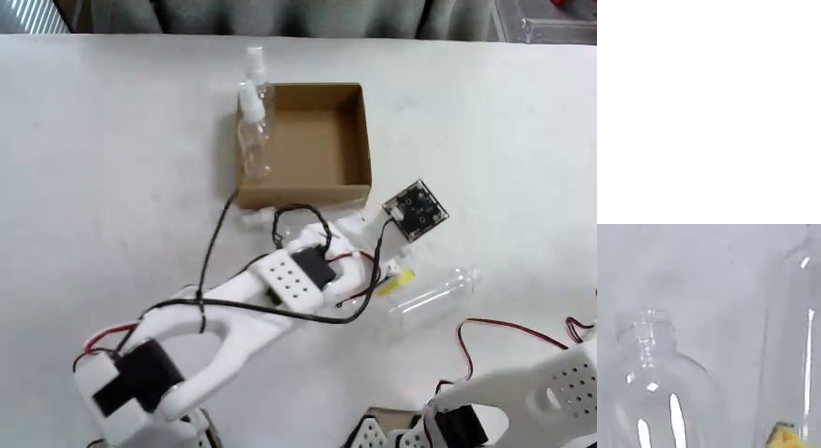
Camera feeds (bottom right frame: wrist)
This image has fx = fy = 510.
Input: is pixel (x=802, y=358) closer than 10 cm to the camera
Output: No
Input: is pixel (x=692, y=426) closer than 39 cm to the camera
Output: Yes
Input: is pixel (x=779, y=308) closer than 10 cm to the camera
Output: No
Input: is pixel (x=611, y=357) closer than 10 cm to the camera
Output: No
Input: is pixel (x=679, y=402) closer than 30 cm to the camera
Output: Yes
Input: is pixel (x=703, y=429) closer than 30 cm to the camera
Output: Yes
